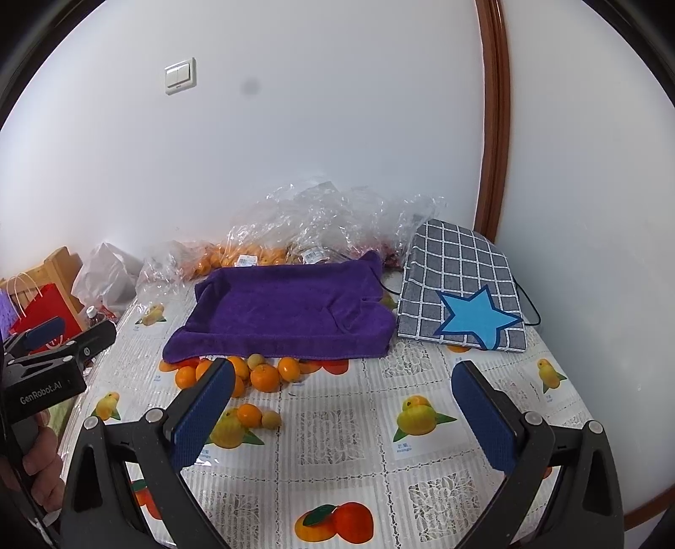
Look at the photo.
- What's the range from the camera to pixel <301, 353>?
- 380 mm
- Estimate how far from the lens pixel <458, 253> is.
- 525 mm
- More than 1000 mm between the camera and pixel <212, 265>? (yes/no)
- no
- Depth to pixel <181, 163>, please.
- 532 mm
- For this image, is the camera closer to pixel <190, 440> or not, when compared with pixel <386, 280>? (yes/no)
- yes
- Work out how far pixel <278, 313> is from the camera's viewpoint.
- 469 mm
